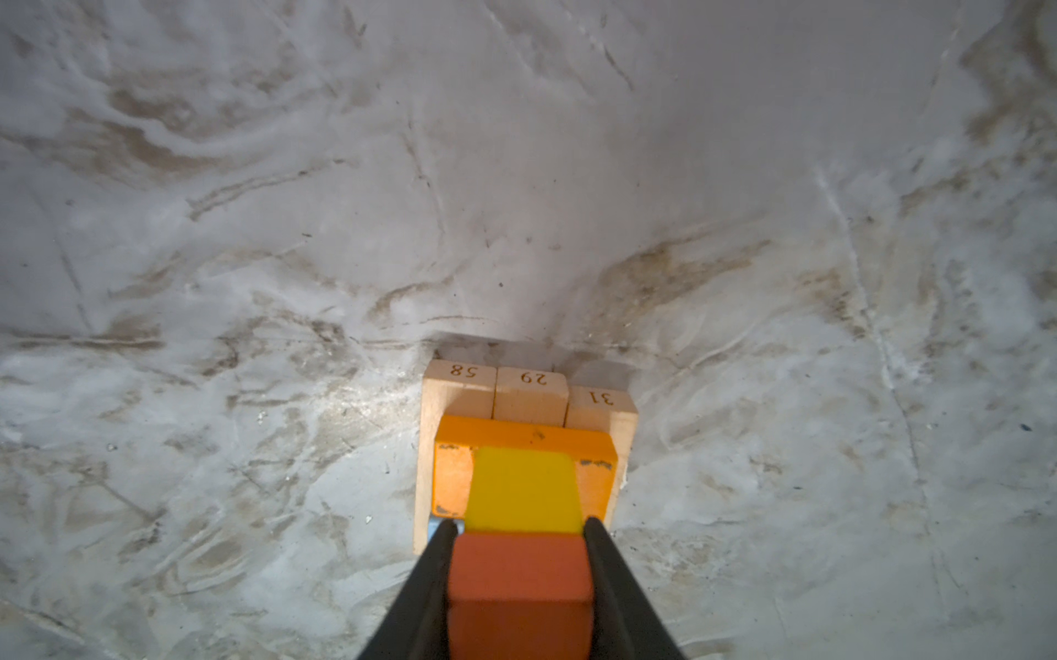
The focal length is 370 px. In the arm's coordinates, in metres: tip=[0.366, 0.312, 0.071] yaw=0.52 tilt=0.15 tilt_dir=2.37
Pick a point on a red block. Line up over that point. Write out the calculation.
Red block: at (521, 583)
Going straight down, the gripper lands at: (516, 541)
Error right in the picture ≈ 0.001 m
Error up in the picture ≈ 0.008 m, ignoring height (the point only appears below the landing spot because of the viewpoint)
Picture right, in the arm's axes = (cos(yaw), sin(yaw)) = (cos(0.52), sin(0.52)) = (0.868, 0.497)
Picture up, in the arm's axes = (-sin(yaw), cos(yaw)) = (-0.497, 0.868)
Move = error right · picture right + error up · picture up = 0.001 · (0.868, 0.497) + 0.008 · (-0.497, 0.868) = (-0.003, 0.007) m
Goal = tip + move = (0.366, 0.312) + (-0.003, 0.007) = (0.363, 0.319) m
Length of the move = √((-0.003)² + 0.007²) = 0.008 m
Lined up before moving (within 0.02 m)? 0.008 < 0.02, so yes
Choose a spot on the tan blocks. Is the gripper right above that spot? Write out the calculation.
Tan blocks: at (530, 395)
Going straight down, the gripper lands at: (516, 541)
Error right in the picture ≈ 0.003 m
Error up in the picture ≈ 0.019 m
Picture right, in the arm's axes = (cos(yaw), sin(yaw)) = (cos(0.52), sin(0.52)) = (0.868, 0.497)
Picture up, in the arm's axes = (-sin(yaw), cos(yaw)) = (-0.497, 0.868)
Move = error right · picture right + error up · picture up = 0.003 · (0.868, 0.497) + 0.019 · (-0.497, 0.868) = (-0.007, 0.018) m
Goal = tip + move = (0.366, 0.312) + (-0.007, 0.018) = (0.359, 0.330) m
Length of the move = √((-0.007)² + 0.018²) = 0.019 m
Lined up (within 0.02 m)? 0.019 < 0.02, so yes
